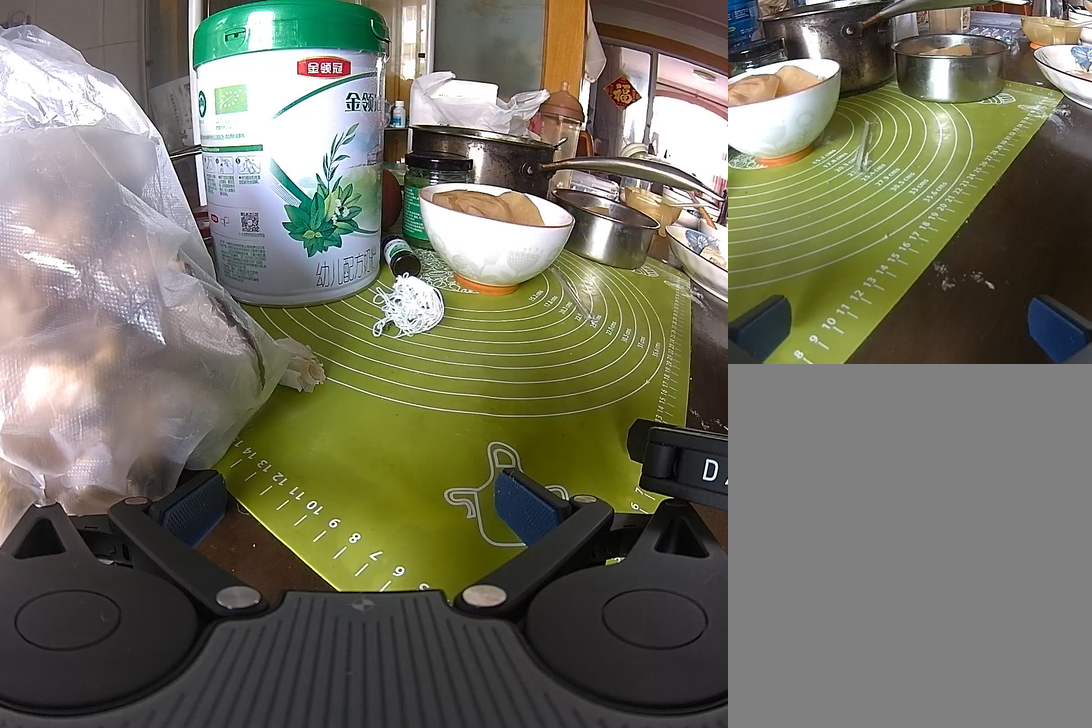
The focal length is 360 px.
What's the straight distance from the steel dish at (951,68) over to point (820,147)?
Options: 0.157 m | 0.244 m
0.157 m
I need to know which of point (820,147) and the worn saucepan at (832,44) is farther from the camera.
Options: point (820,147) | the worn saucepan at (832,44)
the worn saucepan at (832,44)
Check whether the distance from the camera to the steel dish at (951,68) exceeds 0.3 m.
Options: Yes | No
Yes
